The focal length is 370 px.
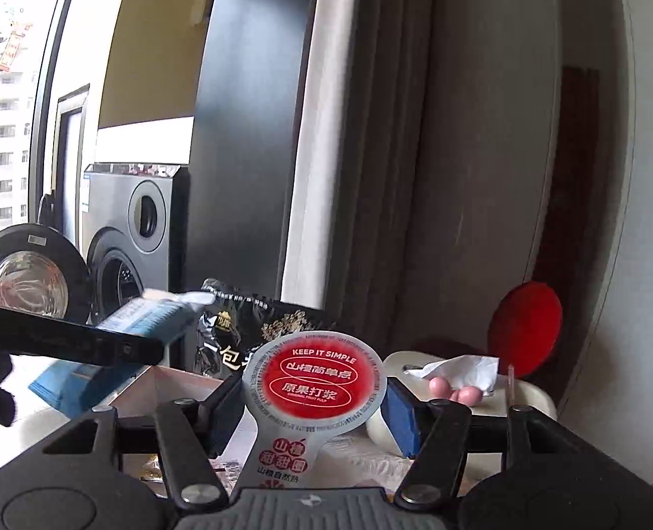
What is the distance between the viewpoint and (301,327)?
18.65 inches

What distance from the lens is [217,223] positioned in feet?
2.545

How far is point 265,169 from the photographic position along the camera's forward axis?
666 mm

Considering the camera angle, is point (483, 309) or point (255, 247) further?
point (483, 309)

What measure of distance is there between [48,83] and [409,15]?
1.880 metres

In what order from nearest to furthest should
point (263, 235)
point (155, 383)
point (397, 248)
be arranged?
point (155, 383) → point (263, 235) → point (397, 248)

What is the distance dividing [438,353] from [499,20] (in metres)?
0.802

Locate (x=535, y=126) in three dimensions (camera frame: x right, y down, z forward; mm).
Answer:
(464, -314, 698)

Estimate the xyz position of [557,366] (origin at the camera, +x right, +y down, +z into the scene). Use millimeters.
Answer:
(691, 286, 931)

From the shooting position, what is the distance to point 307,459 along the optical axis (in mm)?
111

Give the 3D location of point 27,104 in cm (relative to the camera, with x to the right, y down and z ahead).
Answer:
(-161.9, -93.4, 142.3)

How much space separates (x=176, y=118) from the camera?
2.875ft

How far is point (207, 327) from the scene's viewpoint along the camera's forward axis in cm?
52.9

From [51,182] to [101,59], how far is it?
29.39 inches

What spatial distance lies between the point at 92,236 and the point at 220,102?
737 mm

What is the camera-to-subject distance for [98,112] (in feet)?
3.671

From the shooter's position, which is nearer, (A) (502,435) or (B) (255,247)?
(A) (502,435)

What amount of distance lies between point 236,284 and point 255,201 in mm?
188

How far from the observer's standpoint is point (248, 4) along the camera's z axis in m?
0.638

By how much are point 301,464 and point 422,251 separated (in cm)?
78.3

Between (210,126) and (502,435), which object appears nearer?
(502,435)

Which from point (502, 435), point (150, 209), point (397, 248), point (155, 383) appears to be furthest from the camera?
point (150, 209)

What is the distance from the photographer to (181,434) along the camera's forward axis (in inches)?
2.93
